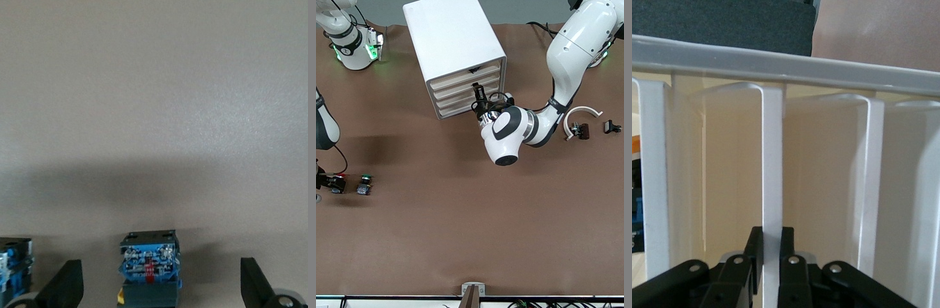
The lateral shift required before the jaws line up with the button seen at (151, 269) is 0.2 inches left.
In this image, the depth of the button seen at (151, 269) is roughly 6.4 inches.
